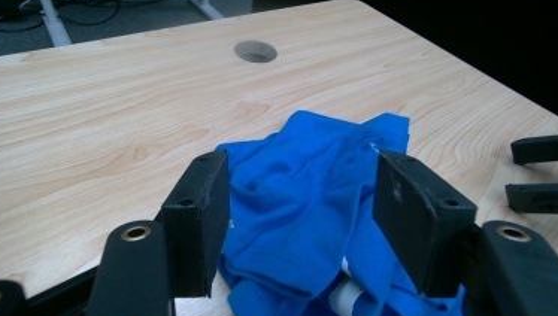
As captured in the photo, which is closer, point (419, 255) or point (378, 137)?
point (419, 255)

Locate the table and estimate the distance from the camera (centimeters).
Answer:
(102, 106), 27.6 centimeters

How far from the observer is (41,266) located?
18.1 centimetres

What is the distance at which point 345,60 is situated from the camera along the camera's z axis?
0.391 meters

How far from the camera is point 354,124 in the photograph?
25.5 centimetres

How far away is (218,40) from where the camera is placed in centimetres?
37.7

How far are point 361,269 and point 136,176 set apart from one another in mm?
168

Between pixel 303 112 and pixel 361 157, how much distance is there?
0.087 m

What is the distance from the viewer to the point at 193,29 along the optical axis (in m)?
0.388

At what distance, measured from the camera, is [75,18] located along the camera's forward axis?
1.528 metres

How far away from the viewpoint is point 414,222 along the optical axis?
0.080 metres

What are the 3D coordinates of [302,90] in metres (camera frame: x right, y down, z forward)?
(0.024, -0.070, 0.337)

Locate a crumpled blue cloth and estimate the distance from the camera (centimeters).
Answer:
[312, 203], 20.5 centimeters

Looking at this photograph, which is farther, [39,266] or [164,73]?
[164,73]

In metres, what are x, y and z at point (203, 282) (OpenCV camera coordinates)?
(-0.017, 0.029, 0.074)

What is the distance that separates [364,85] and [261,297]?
272 millimetres

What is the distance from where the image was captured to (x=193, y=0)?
5.831ft

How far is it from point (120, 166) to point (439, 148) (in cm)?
27.8

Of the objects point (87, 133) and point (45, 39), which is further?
point (45, 39)
